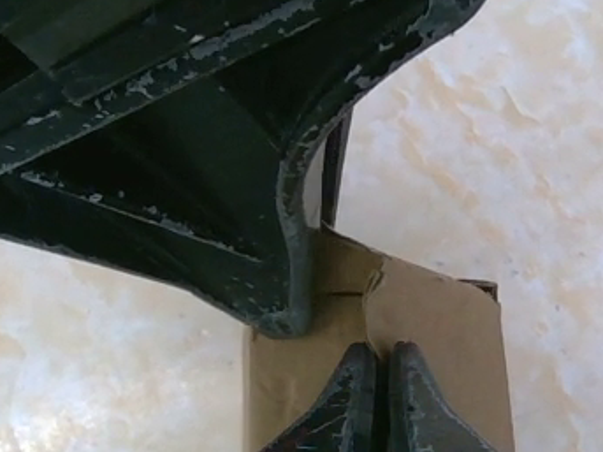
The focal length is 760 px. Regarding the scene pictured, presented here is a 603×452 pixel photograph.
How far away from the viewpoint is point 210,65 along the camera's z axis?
0.086m

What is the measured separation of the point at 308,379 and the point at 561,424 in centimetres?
24.2

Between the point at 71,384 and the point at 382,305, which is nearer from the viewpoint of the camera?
the point at 382,305

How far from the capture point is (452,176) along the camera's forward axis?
1.257ft

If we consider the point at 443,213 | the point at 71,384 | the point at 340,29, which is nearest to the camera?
the point at 340,29

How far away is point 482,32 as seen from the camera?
40.3 centimetres

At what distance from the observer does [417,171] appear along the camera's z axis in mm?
382

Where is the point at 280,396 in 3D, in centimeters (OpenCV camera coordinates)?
(-0.4, 3.8, 16.9)

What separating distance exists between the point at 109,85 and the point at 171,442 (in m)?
0.279

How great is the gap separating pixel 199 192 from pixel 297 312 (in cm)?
3.7

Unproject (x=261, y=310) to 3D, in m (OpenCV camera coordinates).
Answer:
(-0.008, 0.018, 0.162)

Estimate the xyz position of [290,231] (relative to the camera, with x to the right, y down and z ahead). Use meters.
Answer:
(-0.001, 0.001, 0.136)

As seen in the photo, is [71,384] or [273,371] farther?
[71,384]

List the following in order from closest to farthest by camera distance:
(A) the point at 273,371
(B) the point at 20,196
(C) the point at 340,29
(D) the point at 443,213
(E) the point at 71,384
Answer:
(C) the point at 340,29
(B) the point at 20,196
(A) the point at 273,371
(E) the point at 71,384
(D) the point at 443,213

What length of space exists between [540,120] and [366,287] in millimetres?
274

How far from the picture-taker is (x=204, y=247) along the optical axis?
0.150 metres

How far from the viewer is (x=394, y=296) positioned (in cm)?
15.7

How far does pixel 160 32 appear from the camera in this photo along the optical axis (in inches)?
3.30

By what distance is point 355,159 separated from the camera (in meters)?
0.382

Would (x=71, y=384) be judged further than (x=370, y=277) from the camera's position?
Yes

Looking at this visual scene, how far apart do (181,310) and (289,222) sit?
235 millimetres

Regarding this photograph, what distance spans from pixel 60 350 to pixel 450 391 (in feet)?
0.769

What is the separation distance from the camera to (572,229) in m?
0.382
